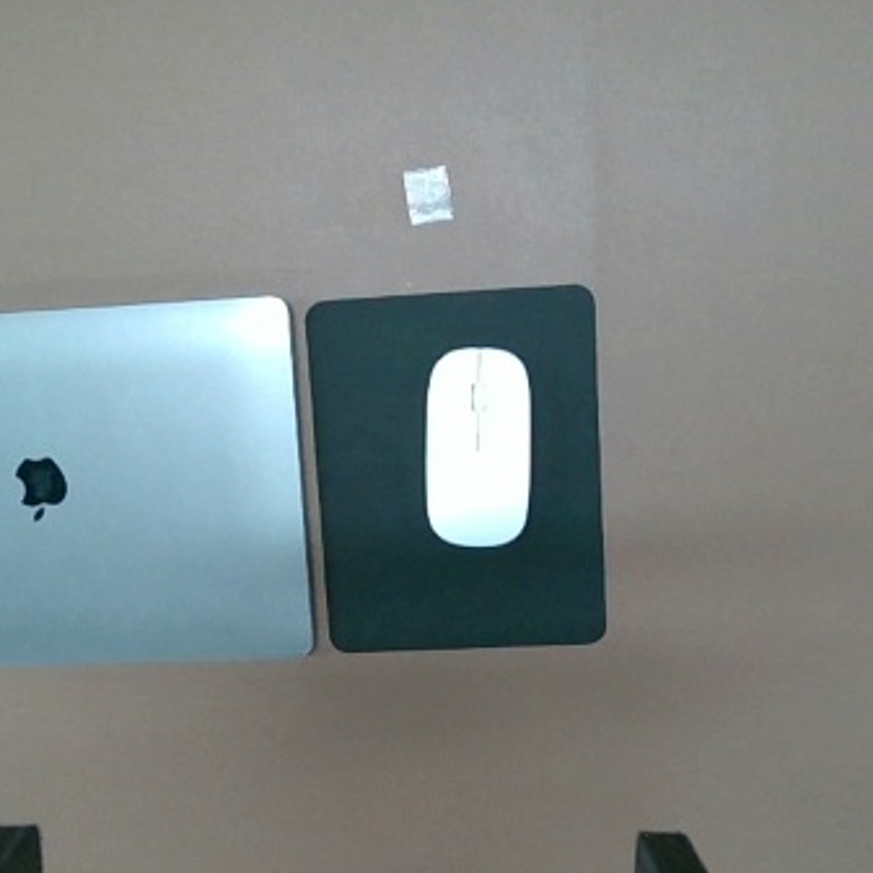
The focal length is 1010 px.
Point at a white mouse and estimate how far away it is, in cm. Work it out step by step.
Position in the image: (480, 384)
Edges: (477, 348), (477, 547)
Apparent size = 547 - 348 = 199 px
Actual size ~ 11.4 cm
Distance from the camera = focal length * actual size / apparent size = 1010 * 11.4 / 199 = 57.9 cm
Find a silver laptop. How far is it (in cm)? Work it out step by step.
Position in the image: (42, 488)
Edges: (38, 311), (60, 663)
Apparent size = sqrt((60 - 38)**2 + (663 - 311)**2) = 353 px
Actual size ~ 21.0 cm
Distance from the camera = focal length * actual size / apparent size = 1010 * 21.0 / 353 = 60.1 cm
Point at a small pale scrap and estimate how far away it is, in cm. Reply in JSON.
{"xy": [428, 185], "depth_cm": 55.4}
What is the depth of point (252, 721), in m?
0.61
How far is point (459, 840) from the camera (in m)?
0.61
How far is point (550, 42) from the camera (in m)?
0.54
